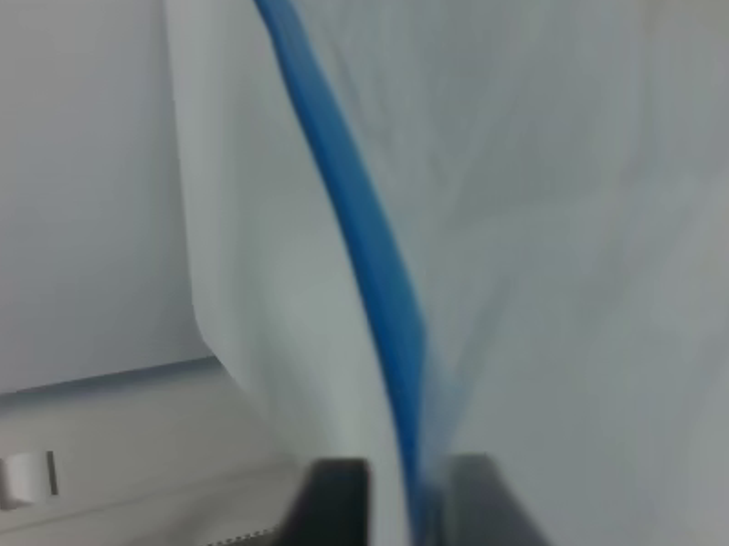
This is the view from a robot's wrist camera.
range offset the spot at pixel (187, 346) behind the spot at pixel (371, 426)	34.6cm
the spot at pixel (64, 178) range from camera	80.9cm
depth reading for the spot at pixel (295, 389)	67.7cm
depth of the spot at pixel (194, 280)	88.4cm
